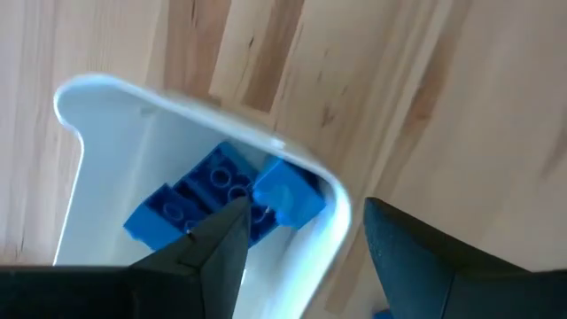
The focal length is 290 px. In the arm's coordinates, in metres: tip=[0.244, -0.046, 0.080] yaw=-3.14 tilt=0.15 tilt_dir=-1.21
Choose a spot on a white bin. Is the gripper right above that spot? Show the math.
White bin: at (198, 199)
Going straight down, the gripper lands at: (310, 190)
Offset right in the image ≈ -0.068 m
Offset up in the image ≈ -0.019 m
Image right, in the arm's axes = (cos(yaw), sin(yaw)) = (cos(-3.14), sin(-3.14)) = (-1.000, -0.002)
Image up, in the arm's axes = (-sin(yaw), cos(yaw)) = (0.002, -1.000)
Move = offset right * image right + offset up * image up = -0.068 * (-1.000, -0.002) + (-0.019) * (0.002, -1.000) = (0.068, 0.019) m
Target = tip + move = (0.244, -0.046) + (0.068, 0.019) = (0.312, -0.027) m
Length of the move = sqrt(0.068^2 + 0.019^2) = 0.071 m
Lined up (within 0.02 m)? 0.071 >= 0.02, so no
